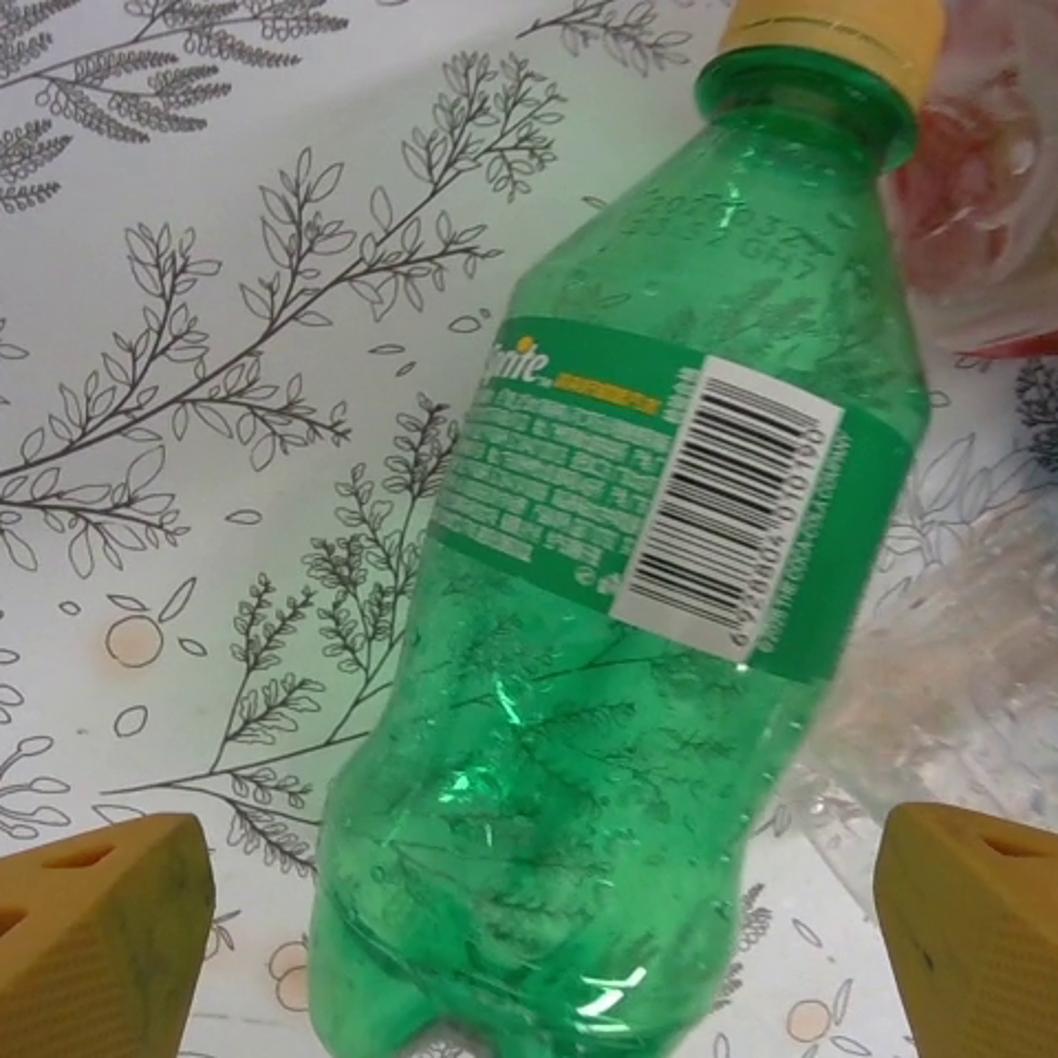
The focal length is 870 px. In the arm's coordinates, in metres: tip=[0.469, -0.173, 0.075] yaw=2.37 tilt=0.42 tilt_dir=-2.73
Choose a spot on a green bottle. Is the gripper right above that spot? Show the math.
Green bottle: at (646, 596)
Where the gripper would land: (537, 836)
Error right in the picture ≈ 0.012 m
Error up in the picture ≈ 0.026 m
Picture right, in the arm's axes = (cos(yaw), sin(yaw)) = (cos(2.37), sin(2.37)) = (-0.717, 0.697)
Picture up, in the arm's axes = (-sin(yaw), cos(yaw)) = (-0.697, -0.717)
Move = error right × picture right + error up × picture up = 0.012 × (-0.717, 0.697) + 0.026 × (-0.697, -0.717) = (-0.027, -0.010) m
Target = tip + move = (0.469, -0.173) + (-0.027, -0.010) = (0.442, -0.183) m
Length of the move = √((-0.027)² + (-0.010)²) = 0.029 m
Lined up (within 0.02 m)? 0.029 ≥ 0.02, so no
